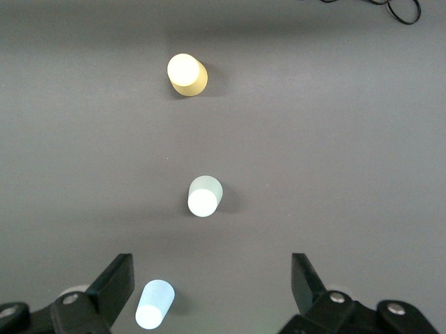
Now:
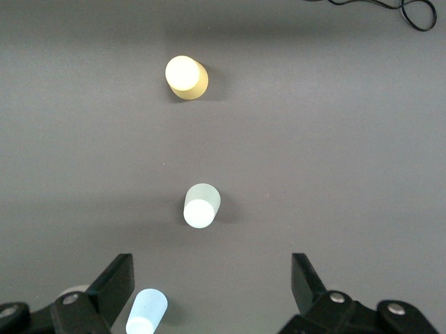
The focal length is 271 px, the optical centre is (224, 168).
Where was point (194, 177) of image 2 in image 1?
[197, 169]
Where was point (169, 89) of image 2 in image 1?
[171, 86]
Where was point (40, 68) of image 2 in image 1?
[49, 71]
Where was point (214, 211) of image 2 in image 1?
[217, 200]
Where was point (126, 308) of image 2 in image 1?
[133, 299]
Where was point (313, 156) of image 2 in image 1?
[309, 146]
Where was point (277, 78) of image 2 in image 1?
[272, 73]
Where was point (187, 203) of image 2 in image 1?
[191, 193]
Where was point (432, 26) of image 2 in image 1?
[417, 20]
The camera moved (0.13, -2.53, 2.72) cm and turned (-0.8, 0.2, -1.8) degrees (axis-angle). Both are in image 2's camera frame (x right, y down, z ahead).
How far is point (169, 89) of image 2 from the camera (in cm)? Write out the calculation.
In image 1: (171, 86)
Lens distortion: small
Corrected for the turn = (171, 86) rotated by (0.8, -0.2, 1.8) degrees = (172, 80)
Shift in y = 80 - 89 = -9 px, too small to triangulate
Estimated depth ~ 53.7 cm
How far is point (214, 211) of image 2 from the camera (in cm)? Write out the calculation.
In image 1: (217, 200)
Lens distortion: small
Corrected for the turn = (217, 200) rotated by (0.8, -0.2, 1.8) degrees = (215, 196)
Shift in y = 196 - 211 = -15 px
Pixels from centre = 196 - 168 = 28 px
Depth = (focal length * move down - pixels from centre * move ahead) / shift = (271 * (-2.53) - 28 * 2.72) / (-15) = (-685.63 - 76.16) / (-15) = -761.79 / (-15) = 50.8 cm
